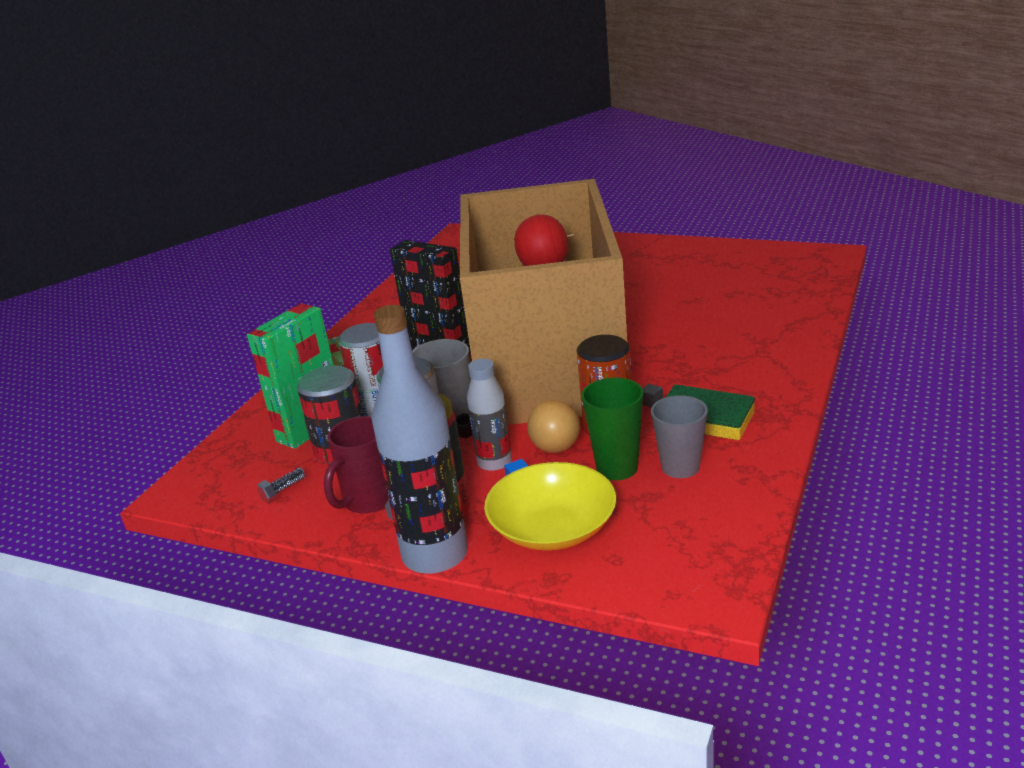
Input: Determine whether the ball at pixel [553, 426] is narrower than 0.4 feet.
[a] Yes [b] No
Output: a
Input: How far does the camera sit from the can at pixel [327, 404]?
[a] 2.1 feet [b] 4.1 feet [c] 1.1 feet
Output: b
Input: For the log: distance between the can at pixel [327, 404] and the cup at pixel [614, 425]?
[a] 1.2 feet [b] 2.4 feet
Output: a
